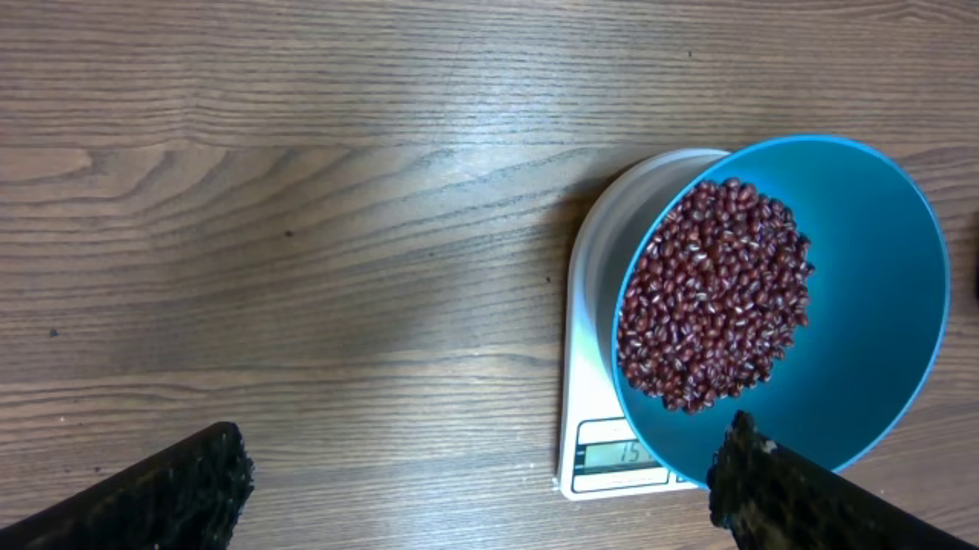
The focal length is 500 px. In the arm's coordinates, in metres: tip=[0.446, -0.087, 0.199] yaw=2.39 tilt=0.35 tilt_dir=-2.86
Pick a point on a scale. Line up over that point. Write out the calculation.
Scale: at (606, 466)
Where the gripper would land: (425, 279)
Error right in the picture ≈ 0.113 m
Error up in the picture ≈ -0.121 m
Picture right, in the arm's axes = (cos(yaw), sin(yaw)) = (cos(2.39), sin(2.39)) = (-0.731, 0.683)
Picture up, in the arm's axes = (-sin(yaw), cos(yaw)) = (-0.683, -0.731)
Move = error right × picture right + error up × picture up = 0.113 × (-0.731, 0.683) + (-0.121) × (-0.683, -0.731) = (0.000, 0.166) m
Target = tip + move = (0.446, -0.087) + (0.000, 0.166) = (0.446, 0.079) m
Distance to move = √(0.000² + 0.166²) = 0.166 m
Lined up to begin with (within 0.02 m)? 0.166 ≥ 0.02, so no
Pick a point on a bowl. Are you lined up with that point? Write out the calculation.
Bowl: at (834, 399)
Where the gripper would land: (425, 279)
Error right in the picture ≈ 0.213 m
Error up in the picture ≈ -0.057 m
Picture right, in the arm's axes = (cos(yaw), sin(yaw)) = (cos(2.39), sin(2.39)) = (-0.731, 0.683)
Picture up, in the arm's axes = (-sin(yaw), cos(yaw)) = (-0.683, -0.731)
Move = error right × picture right + error up × picture up = 0.213 × (-0.731, 0.683) + (-0.057) × (-0.683, -0.731) = (-0.117, 0.187) m
Target = tip + move = (0.446, -0.087) + (-0.117, 0.187) = (0.329, 0.100) m
Distance to move = √((-0.117)² + 0.187²) = 0.221 m
Lined up (within 0.02 m)? 0.221 ≥ 0.02, so no
